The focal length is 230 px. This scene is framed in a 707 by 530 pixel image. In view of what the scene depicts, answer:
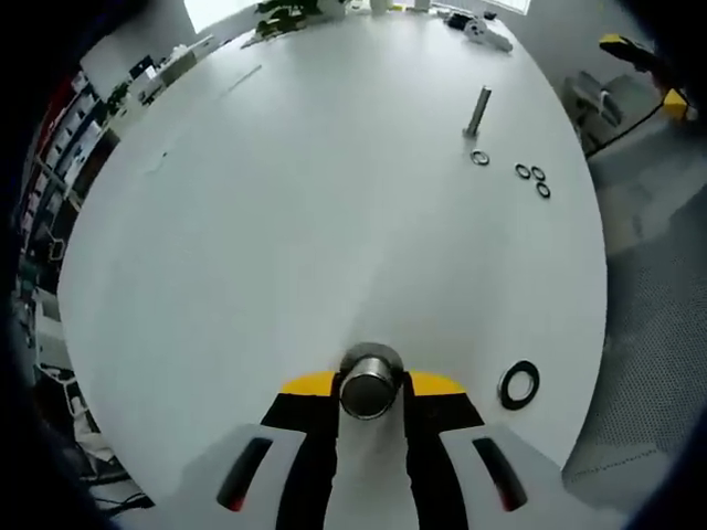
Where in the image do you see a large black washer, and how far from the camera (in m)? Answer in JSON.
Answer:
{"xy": [518, 384], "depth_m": 0.124}

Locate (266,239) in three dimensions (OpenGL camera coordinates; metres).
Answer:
(-0.078, 0.023, -0.166)

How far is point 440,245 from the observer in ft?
0.517

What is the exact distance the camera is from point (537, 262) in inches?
5.91

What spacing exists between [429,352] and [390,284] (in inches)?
2.00

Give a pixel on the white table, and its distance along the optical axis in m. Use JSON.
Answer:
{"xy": [276, 221], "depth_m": 0.170}

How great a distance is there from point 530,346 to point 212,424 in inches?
9.81

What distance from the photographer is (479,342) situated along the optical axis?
136 mm

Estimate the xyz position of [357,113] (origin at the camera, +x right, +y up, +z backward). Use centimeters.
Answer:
(-1.2, 16.5, -20.8)

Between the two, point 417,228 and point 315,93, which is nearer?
point 417,228

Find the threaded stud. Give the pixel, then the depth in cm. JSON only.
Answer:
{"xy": [477, 110], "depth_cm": 16.0}

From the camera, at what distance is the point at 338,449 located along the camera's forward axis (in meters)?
0.118

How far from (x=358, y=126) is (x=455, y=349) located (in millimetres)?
213

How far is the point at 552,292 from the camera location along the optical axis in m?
0.142

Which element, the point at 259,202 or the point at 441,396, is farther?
the point at 259,202

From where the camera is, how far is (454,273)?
15.1 centimetres

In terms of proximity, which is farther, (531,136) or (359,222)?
(531,136)

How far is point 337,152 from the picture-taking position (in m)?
0.189

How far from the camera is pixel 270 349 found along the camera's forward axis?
0.141 m

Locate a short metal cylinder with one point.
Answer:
[370,381]

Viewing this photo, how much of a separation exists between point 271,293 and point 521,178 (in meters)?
0.238
